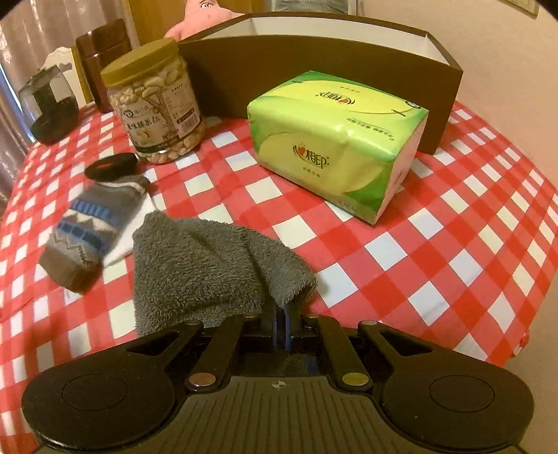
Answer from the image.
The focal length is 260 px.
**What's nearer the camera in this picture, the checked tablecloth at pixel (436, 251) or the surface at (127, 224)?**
The checked tablecloth at pixel (436, 251).

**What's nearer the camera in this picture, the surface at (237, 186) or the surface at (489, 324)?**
The surface at (489, 324).

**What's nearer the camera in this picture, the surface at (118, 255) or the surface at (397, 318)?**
The surface at (397, 318).

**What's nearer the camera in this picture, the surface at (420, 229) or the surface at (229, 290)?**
The surface at (229, 290).

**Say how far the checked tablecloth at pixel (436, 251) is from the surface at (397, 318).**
0.073 metres.

